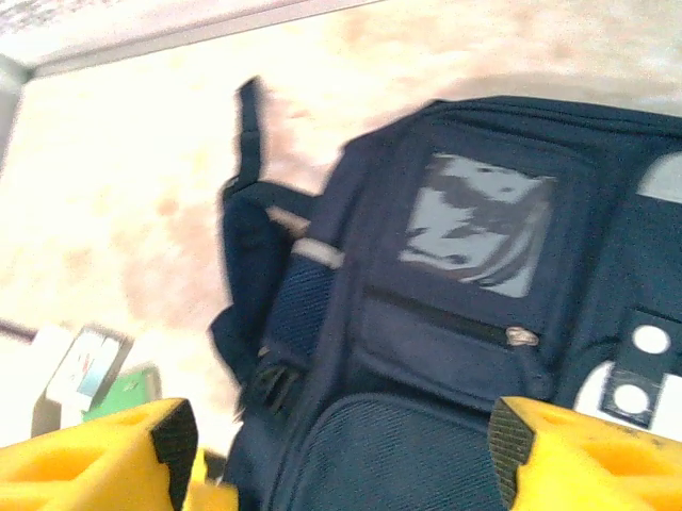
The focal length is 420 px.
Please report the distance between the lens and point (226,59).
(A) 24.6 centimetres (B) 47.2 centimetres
(B)
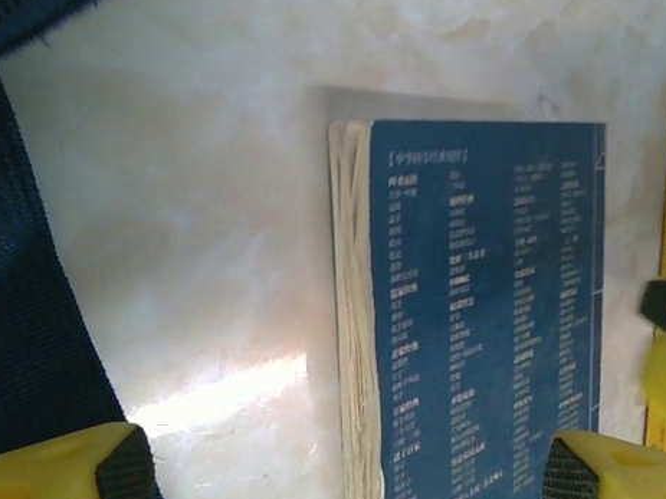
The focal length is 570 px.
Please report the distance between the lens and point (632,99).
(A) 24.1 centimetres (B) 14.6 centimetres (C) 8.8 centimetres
(A)
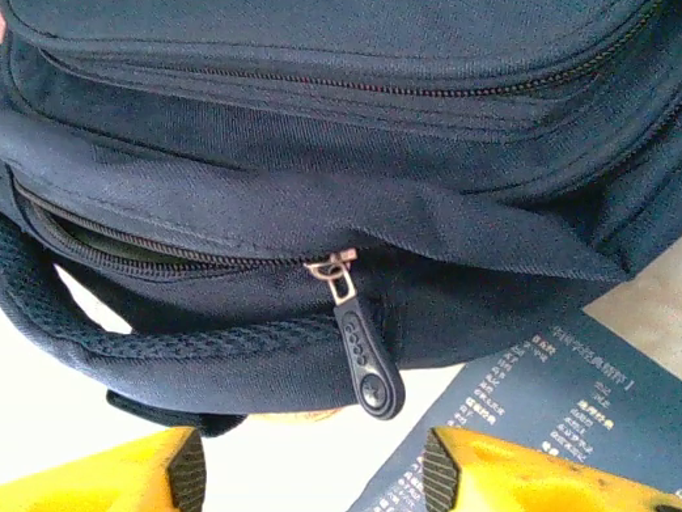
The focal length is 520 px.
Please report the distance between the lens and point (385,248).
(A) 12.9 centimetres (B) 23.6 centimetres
(A)
